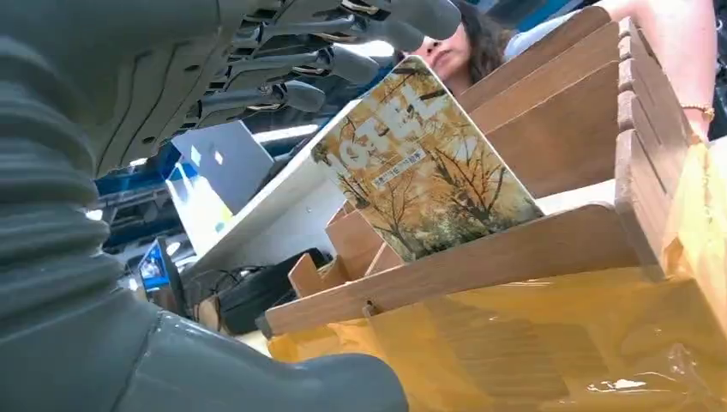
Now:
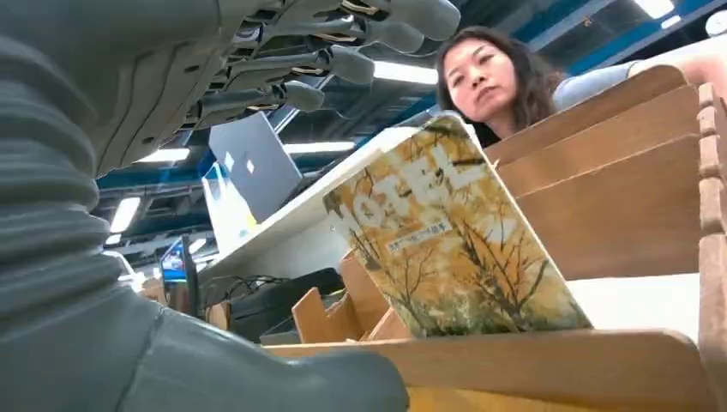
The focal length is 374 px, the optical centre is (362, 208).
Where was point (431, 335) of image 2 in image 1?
[420, 256]
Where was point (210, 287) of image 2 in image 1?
[195, 285]
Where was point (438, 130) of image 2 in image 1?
[405, 72]
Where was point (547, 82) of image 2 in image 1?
[498, 41]
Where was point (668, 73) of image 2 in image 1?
[596, 13]
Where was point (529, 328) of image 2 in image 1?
[497, 229]
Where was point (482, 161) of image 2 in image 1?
[444, 92]
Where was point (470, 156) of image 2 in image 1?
[433, 90]
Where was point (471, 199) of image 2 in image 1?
[439, 126]
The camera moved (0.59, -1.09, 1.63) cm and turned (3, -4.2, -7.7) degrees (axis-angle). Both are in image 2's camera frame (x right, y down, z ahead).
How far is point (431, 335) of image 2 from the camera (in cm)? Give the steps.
In image 1: (420, 256)
Lens distortion: small
With the camera's turn undone = (420, 256) rotated by (-3, 4.2, 7.7) degrees = (441, 286)
Disparity in y = 286 - 335 = -49 px
Pixels from centre = 286 - 208 = 78 px
Depth = (focal length * move down - pixels from centre * move ahead) / disparity = (374 * (-1.09) - 78 * 1.63) / (-49) = (-407.66 - 127.14) / (-49) = -534.8 / (-49) = 10.9 cm
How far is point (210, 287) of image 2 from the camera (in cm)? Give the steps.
In image 1: (195, 285)
Lens distortion: small
With the camera's turn undone = (195, 285) rotated by (-3, 4.2, 7.7) degrees = (215, 282)
Disparity in x = 215 - 210 = 5 px, too small to triangulate
Depth ~ 106.9 cm
